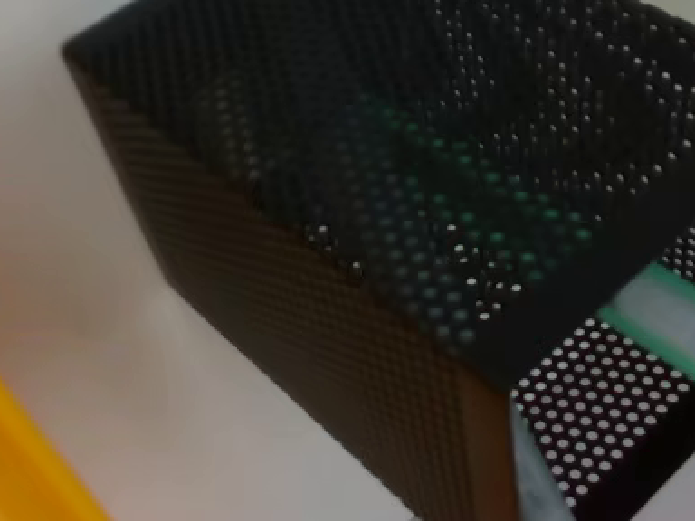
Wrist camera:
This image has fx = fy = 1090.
depth reading for the pen holder at pixel 453,283:
145 mm
the surface at 391,313 range from camera:
147 mm
measured depth of the surface at 681,76:
163 mm
the pen holder at pixel 453,283–the surface at 656,138 distance:
38 mm
larger camera distance the surface at 156,44 or the surface at 656,138:
The surface at 156,44
sensor-to-surface at 100,310 distance:
238 mm
the surface at 552,263 camera depth:
144 mm
camera range to the surface at 290,230:
160 mm
